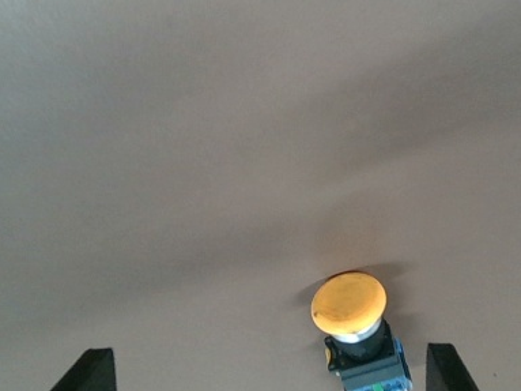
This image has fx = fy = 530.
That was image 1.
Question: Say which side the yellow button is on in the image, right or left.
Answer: Right

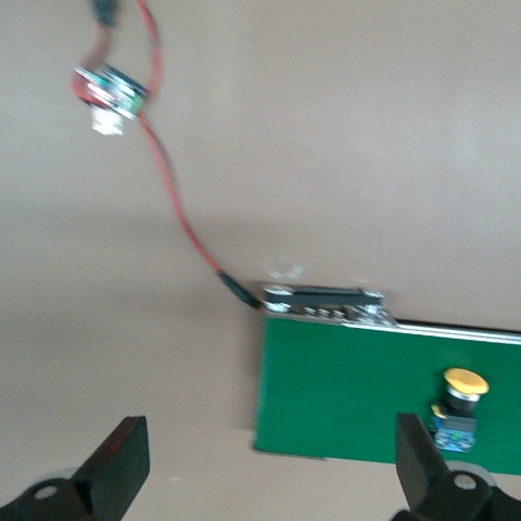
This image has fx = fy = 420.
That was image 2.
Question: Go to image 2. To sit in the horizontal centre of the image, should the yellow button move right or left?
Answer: Left

